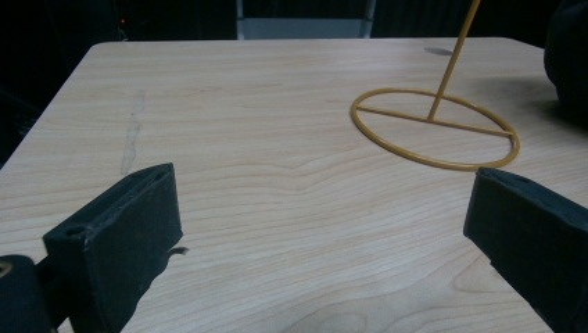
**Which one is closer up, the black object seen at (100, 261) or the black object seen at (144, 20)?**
The black object seen at (100, 261).

